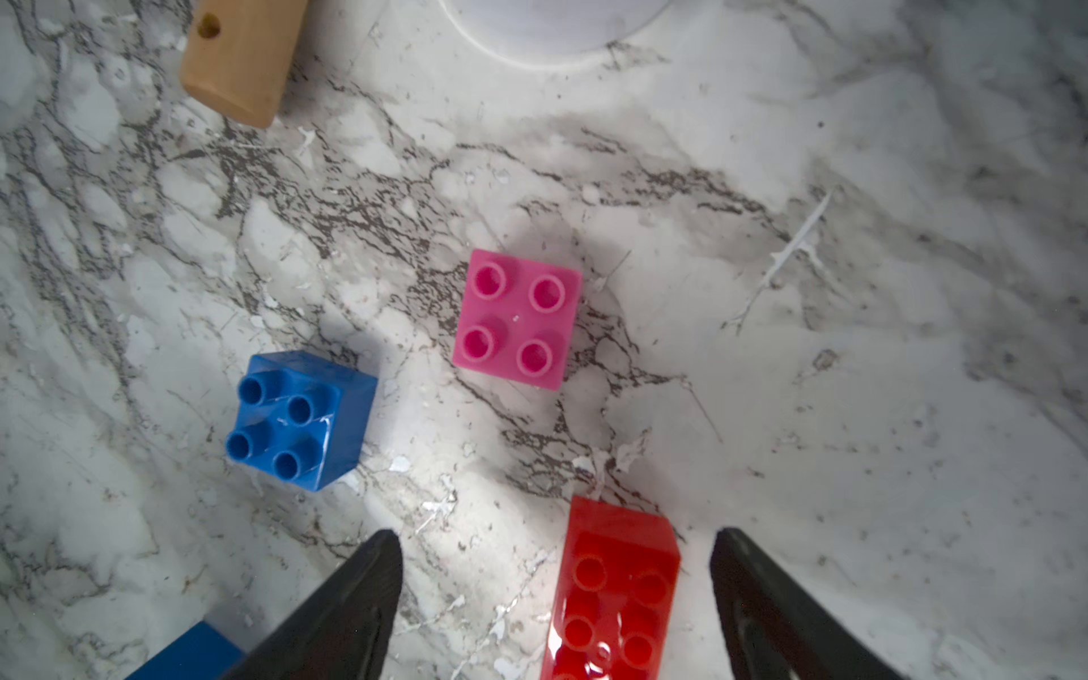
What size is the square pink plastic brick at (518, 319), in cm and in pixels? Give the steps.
Actual span ≈ 3.1 cm
Edges: (461, 307), (572, 332)
Apparent span = √((572 - 461)² + (332 - 307)²) = 114 px
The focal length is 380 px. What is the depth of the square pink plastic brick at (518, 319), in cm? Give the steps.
Depth = focal length × actual span / apparent span = 380 × 3.1 / 114 = 10.3 cm
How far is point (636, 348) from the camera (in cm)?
12.1
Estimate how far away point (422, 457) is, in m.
0.131
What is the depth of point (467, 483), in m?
0.129
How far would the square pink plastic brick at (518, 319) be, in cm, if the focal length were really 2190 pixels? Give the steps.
Depth = focal length × actual span / apparent span = 2190 × 3.1 / 114 = 59.6 cm
